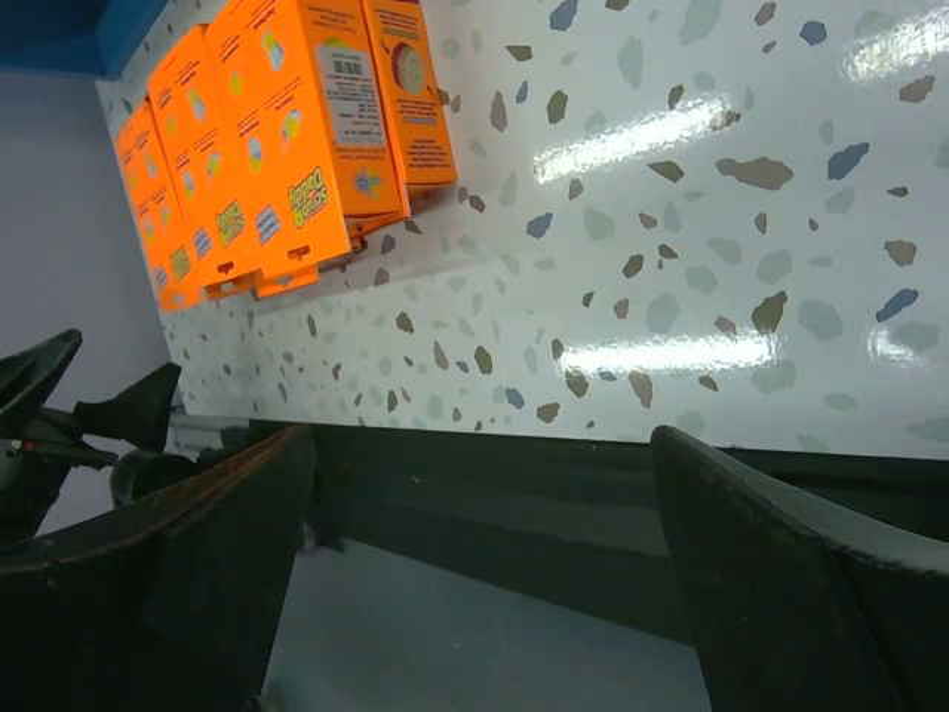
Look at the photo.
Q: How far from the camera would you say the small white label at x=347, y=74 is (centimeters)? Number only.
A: 30.2
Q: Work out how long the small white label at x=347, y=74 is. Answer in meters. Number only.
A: 0.050
